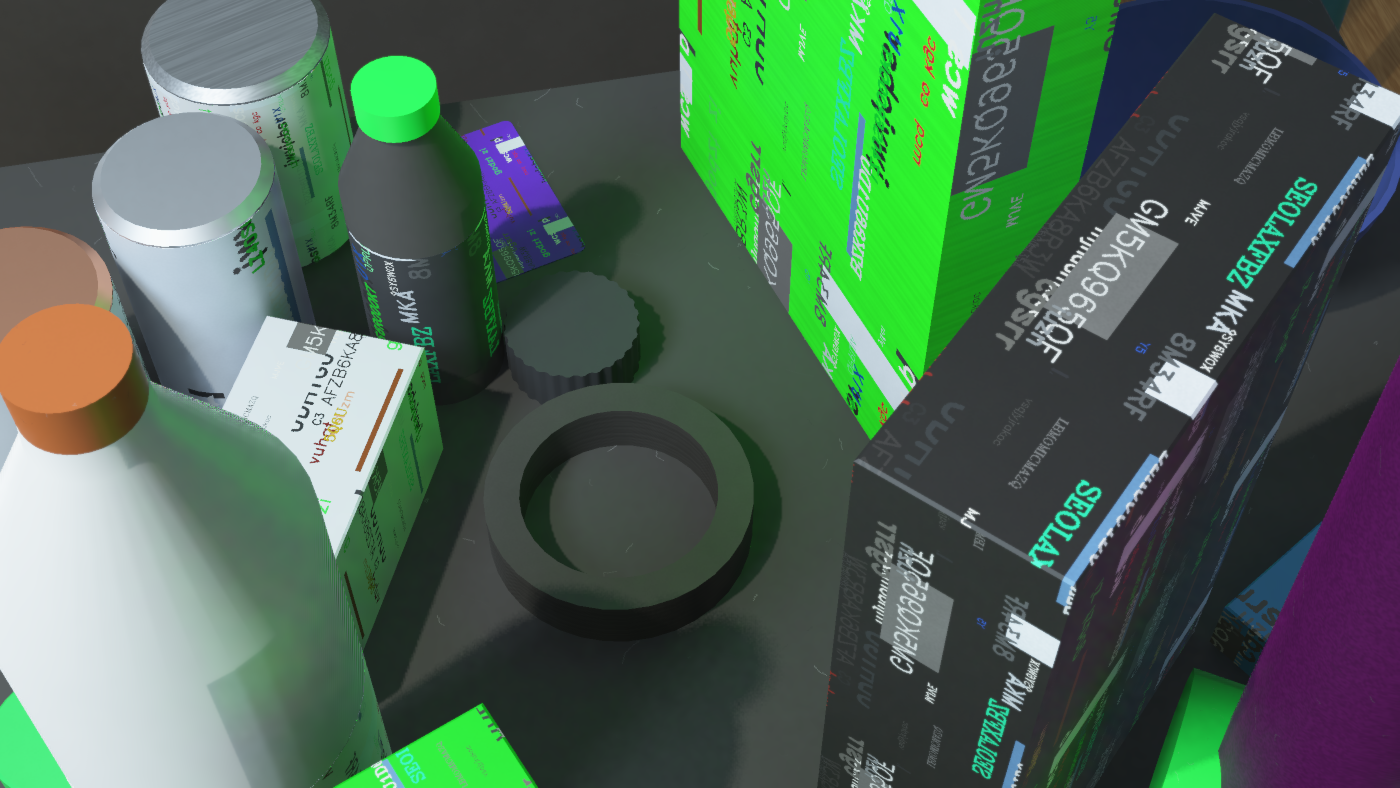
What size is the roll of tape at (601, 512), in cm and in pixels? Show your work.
Physical size ≈ 10.1 cm
Opposite edges: (485, 512), (752, 512)
Apparent size = 752 − 485 = 267 px
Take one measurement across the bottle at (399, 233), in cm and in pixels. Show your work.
Physical size ≈ 5.2 cm
Opposite edges: (350, 244), (486, 216)
Apparent size = √((486 − 350)² + (244 − 216)²) = 139 px
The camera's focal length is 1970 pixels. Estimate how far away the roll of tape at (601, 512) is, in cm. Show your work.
Distance from the camera = focal length × physical size / apparent size = 1970 × 10.1 / 267 = 74.5 cm
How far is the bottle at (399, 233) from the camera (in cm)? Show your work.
Distance from the camera = focal length × physical size / apparent size = 1970 × 5.2 / 139 = 73.7 cm
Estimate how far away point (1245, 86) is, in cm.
51.6
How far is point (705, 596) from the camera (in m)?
0.737
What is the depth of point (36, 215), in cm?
86.5
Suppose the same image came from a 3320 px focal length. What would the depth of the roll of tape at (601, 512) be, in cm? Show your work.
Distance from the camera = focal length × physical size / apparent size = 3320 × 10.1 / 267 = 125.6 cm
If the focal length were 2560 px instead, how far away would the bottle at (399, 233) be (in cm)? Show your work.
Distance from the camera = focal length × physical size / apparent size = 2560 × 5.2 / 139 = 95.8 cm
